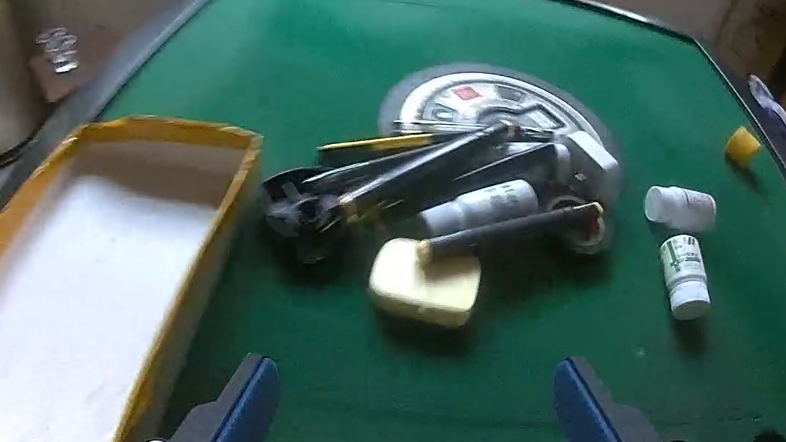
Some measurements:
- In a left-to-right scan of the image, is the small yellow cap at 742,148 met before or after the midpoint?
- after
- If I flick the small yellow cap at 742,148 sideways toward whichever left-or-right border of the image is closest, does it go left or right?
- right
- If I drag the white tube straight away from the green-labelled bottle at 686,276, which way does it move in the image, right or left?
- left
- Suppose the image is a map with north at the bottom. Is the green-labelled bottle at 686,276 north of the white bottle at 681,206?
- yes
